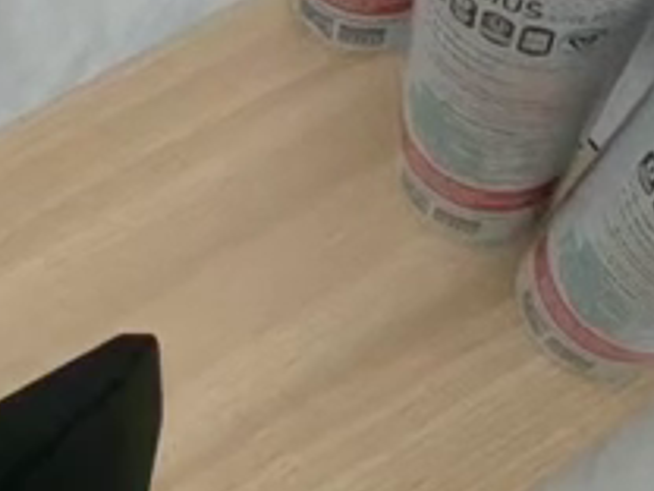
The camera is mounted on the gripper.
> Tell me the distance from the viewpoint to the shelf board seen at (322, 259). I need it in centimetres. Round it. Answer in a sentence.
From the viewpoint of this photo, the shelf board seen at (322, 259) is 34cm away.
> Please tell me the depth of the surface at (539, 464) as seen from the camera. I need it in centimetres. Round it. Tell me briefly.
The depth of the surface at (539, 464) is 32cm.
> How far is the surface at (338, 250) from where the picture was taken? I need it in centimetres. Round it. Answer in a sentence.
The distance between the lens and the surface at (338, 250) is 34cm.
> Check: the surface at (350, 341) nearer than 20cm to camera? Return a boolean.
False
